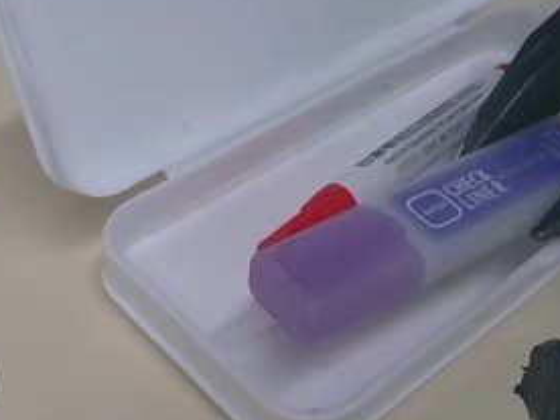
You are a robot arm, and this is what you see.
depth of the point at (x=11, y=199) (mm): 231
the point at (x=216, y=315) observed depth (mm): 206
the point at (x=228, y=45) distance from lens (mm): 233
